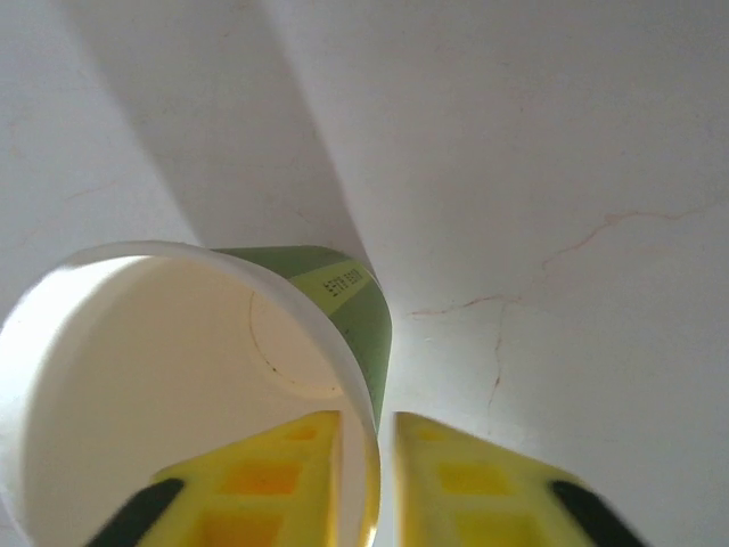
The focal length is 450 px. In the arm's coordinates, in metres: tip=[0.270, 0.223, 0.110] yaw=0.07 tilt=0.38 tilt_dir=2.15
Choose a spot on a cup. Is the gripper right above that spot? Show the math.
Cup: at (150, 353)
Going straight down, the gripper lands at: (368, 433)
Gap right in the picture ≈ -0.071 m
Gap up in the picture ≈ 0.004 m
Picture right, in the arm's axes = (cos(yaw), sin(yaw)) = (cos(0.07), sin(0.07)) = (0.998, 0.070)
Picture up, in the arm's axes = (-sin(yaw), cos(yaw)) = (-0.070, 0.998)
Move = gap right × picture right + gap up × picture up = -0.071 × (0.998, 0.070) + 0.004 × (-0.070, 0.998) = (-0.071, -0.001) m
Goal = tip + move = (0.270, 0.223) + (-0.071, -0.001) = (0.199, 0.222) m
Length of the move = √((-0.071)² + (-0.001)²) = 0.071 m
Lined up (within 0.02 m)? 0.071 ≥ 0.02, so no
